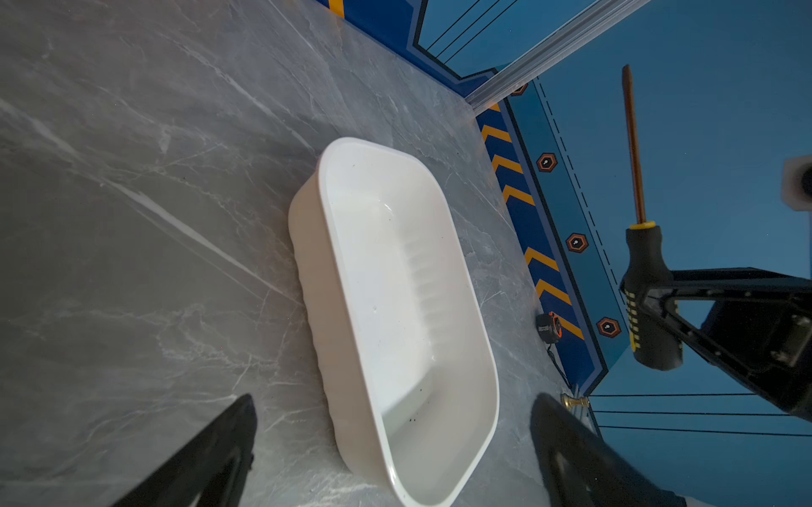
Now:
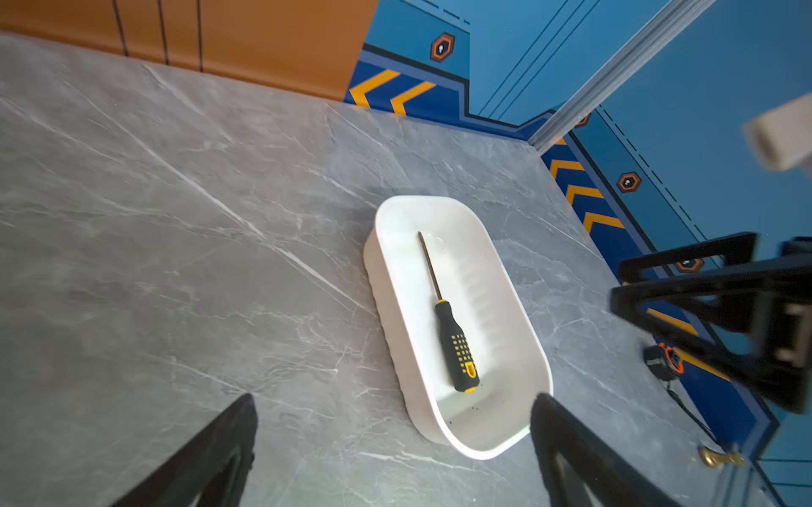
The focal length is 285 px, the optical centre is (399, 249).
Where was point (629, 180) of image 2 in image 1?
[548, 161]
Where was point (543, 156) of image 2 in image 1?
[477, 118]
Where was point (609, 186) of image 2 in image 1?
[529, 162]
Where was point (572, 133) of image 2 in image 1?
[507, 101]
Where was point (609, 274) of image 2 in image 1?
[518, 248]
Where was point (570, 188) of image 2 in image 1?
[495, 157]
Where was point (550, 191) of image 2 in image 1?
[482, 157]
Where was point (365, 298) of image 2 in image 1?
[283, 277]
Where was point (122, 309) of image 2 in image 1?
out of view
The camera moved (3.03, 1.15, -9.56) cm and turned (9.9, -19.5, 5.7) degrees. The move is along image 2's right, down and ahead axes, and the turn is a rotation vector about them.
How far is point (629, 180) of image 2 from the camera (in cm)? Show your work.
Same point in image 1: (548, 161)
Lens distortion: small
With the camera's turn undone = (548, 161) rotated by (-9.9, 19.5, -5.7) degrees = (682, 173)
Shift in x = 682 - 629 = 53 px
Pixels from centre = 682 - 399 = 283 px
Depth = (focal length * move right - pixels from centre * move ahead) / shift = (285 * 3.03 - 283 * (-9.56)) / 53 = (863.55 - (-2705.48)) / 53 = 3569.03 / 53 = 67.3 cm
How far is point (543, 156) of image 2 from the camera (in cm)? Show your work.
Same point in image 1: (477, 118)
Lens distortion: small
With the camera's turn undone = (477, 118) rotated by (-9.9, 19.5, -5.7) degrees = (573, 146)
Shift in x = 573 - 543 = 30 px
Pixels from centre = 573 - 399 = 174 px
Depth = (focal length * move right - pixels from centre * move ahead) / shift = (285 * 3.03 - 174 * (-9.56)) / 30 = (863.55 - (-1663.44)) / 30 = 2526.99 / 30 = 84.2 cm
